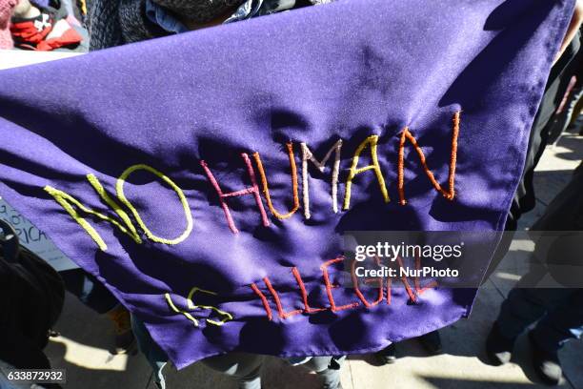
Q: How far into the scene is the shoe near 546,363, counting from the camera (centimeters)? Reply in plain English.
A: The camera is separated from the shoe near 546,363 by 156.7 centimetres.
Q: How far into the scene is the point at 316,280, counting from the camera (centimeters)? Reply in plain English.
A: The camera is separated from the point at 316,280 by 97.6 centimetres.
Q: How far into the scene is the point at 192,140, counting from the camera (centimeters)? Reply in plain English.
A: The camera is separated from the point at 192,140 by 78.5 centimetres.
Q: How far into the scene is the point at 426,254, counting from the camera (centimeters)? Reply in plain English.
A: The camera is separated from the point at 426,254 by 96.5 centimetres.
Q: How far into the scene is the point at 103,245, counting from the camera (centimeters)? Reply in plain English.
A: The camera is separated from the point at 103,245 by 88.3 centimetres.
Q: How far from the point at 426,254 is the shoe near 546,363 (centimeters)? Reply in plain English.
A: Straight-line distance, the shoe near 546,363 to the point at 426,254: 102.7 centimetres.
